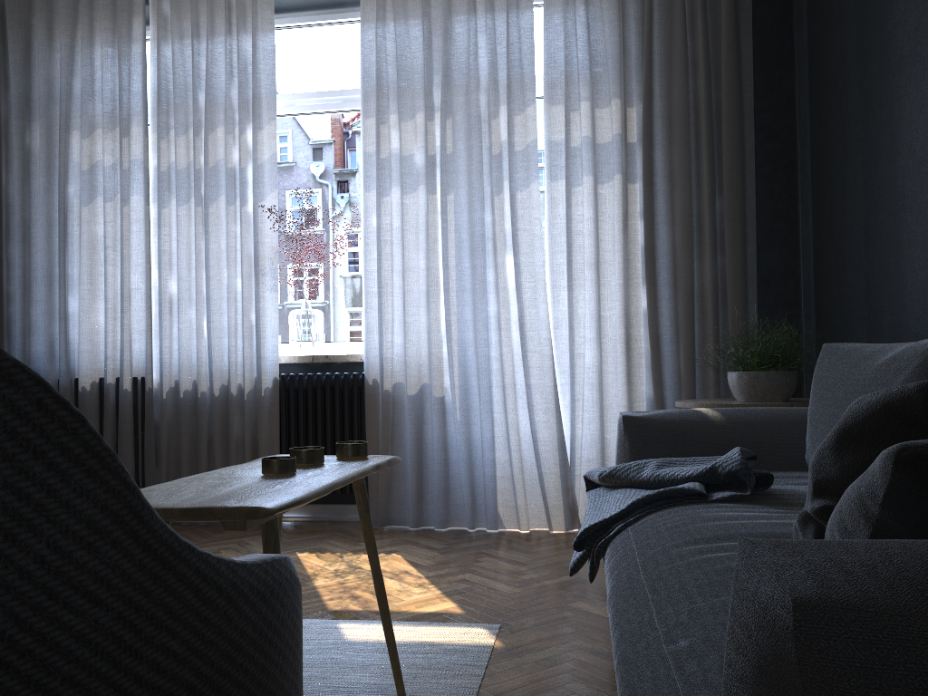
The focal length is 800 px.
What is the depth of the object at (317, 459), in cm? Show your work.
Edge pixels: (261, 466), (367, 446)
Physical size ≈ 22.0 cm
Apparent size = √((367 - 261)² + (466 - 446)²) = 108 px
Depth = focal length · physical size / apparent size = 800 · 22.0 / 108 = 163.0 cm
